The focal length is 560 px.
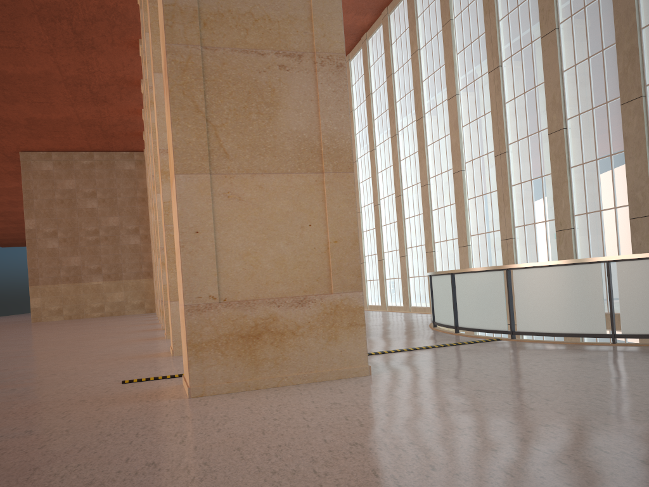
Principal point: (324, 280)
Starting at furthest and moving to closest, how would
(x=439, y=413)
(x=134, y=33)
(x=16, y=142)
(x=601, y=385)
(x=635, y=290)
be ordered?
(x=16, y=142) → (x=134, y=33) → (x=635, y=290) → (x=601, y=385) → (x=439, y=413)

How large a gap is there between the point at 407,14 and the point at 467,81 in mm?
7560

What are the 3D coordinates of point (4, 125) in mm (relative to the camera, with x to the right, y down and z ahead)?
(-27538, -13321, 48207)

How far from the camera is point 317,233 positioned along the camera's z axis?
9.53 metres

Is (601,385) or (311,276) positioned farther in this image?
(311,276)

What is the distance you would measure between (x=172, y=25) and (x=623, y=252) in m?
15.0

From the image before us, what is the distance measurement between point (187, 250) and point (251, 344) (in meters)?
1.81

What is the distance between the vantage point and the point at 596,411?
20.3 feet

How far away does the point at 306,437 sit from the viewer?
5977mm

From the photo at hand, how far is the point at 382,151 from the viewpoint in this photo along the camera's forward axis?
34.6 metres

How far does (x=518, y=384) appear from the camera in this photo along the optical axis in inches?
314

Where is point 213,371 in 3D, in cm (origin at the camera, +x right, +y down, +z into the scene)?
(-177, 145, 891)

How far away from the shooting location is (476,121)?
2478 cm

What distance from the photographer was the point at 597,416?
5989 mm

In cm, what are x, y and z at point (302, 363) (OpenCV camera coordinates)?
(-36, 138, 934)

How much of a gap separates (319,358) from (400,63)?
26121 millimetres

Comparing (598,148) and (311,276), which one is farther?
(598,148)

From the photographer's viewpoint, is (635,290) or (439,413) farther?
(635,290)

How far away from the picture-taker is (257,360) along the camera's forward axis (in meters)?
9.12

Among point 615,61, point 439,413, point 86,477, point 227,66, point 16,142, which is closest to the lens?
point 86,477

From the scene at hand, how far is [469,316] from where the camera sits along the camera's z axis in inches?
579

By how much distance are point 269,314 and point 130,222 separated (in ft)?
180

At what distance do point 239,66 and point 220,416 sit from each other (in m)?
5.63
